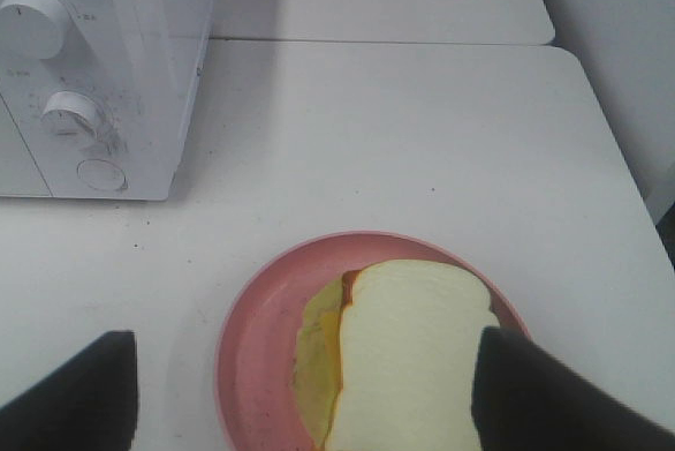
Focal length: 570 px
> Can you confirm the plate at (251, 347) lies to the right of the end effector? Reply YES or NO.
NO
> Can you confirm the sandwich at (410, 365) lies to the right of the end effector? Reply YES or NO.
YES
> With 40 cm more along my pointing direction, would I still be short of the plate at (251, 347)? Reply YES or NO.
NO
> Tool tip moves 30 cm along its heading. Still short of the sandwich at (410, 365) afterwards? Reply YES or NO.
NO
